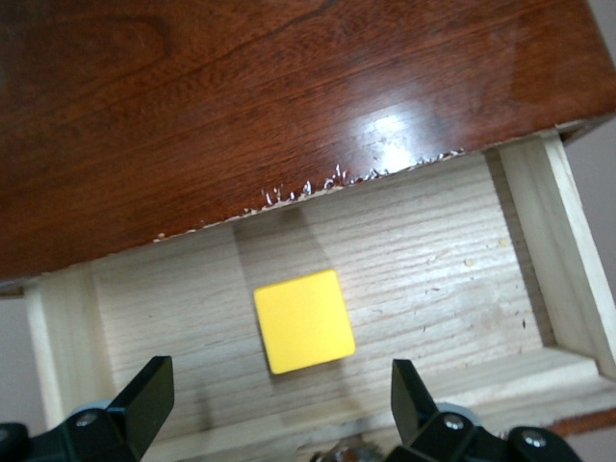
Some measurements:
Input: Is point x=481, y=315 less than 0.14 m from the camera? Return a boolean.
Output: False
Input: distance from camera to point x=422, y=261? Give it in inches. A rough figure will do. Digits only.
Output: 10
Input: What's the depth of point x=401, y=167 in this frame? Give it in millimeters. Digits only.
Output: 176
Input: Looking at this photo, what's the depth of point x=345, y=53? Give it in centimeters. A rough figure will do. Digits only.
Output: 19
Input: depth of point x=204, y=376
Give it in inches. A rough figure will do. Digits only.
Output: 10
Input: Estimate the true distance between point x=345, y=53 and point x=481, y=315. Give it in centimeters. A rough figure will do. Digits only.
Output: 19
